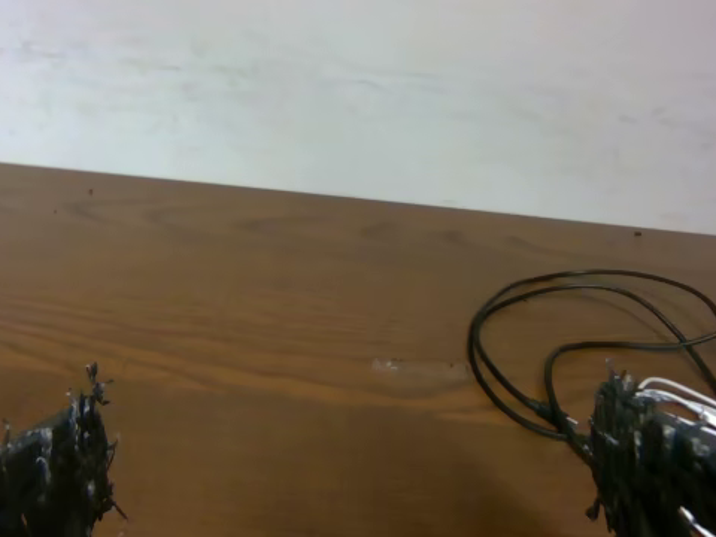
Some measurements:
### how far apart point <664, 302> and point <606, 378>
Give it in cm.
15.0

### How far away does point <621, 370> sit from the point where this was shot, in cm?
37.4

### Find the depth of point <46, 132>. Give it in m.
0.587

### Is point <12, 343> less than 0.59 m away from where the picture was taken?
Yes.

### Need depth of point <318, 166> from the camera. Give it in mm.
593

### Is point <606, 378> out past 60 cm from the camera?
No.

